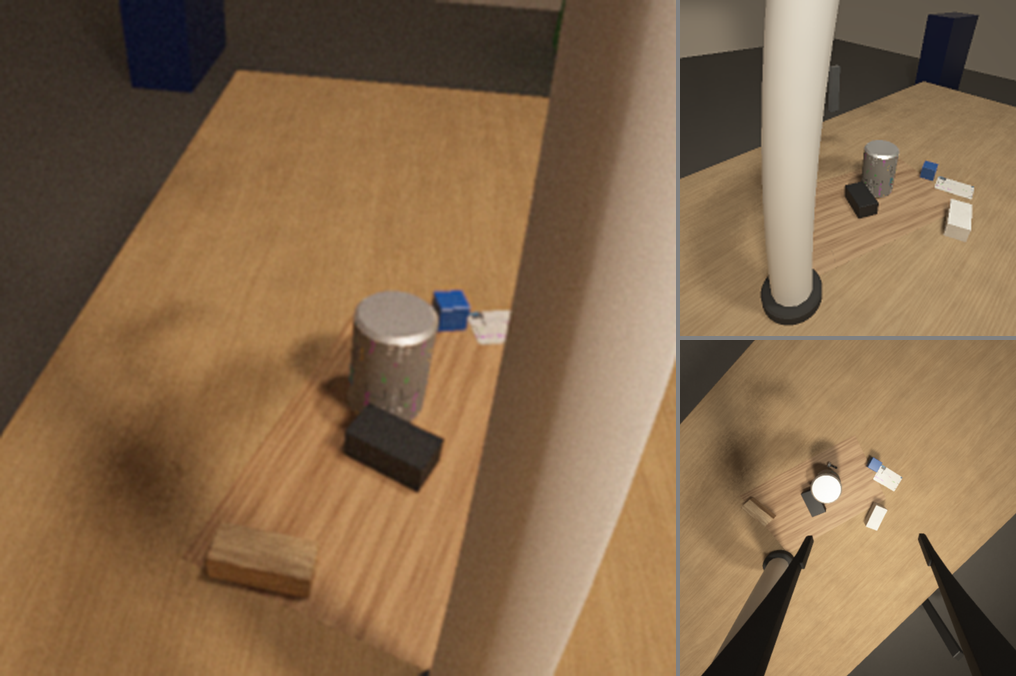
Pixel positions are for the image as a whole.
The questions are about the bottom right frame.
**Project the fingertip-to-block at 875,516 vector onto the approach axis: how long is it? Answer in a sentence.**
The axial distance from the jaws to the block at 875,516 is 31.7 centimeters.

**How far is the bolt at 832,466 from my fingertips? Tell me briefly.**
The bolt at 832,466 sits 38.5 centimeters from the gripper's fingertips.

**How far back from the lens is the cube at 874,464? Answer in a sentence.**
The range from the camera to the cube at 874,464 is 47.2 centimeters.

**How far into the scene is the card at 887,478, counting from the camera? Answer in a sentence.**
From the lens, the card at 887,478 is about 52.6 centimeters away.

**sideways move needed to align with the block at 875,516? Answer in a sentence.**
Centering the tool tip on the block at 875,516 calls for a sideways translation of 3.3 centimeters right.

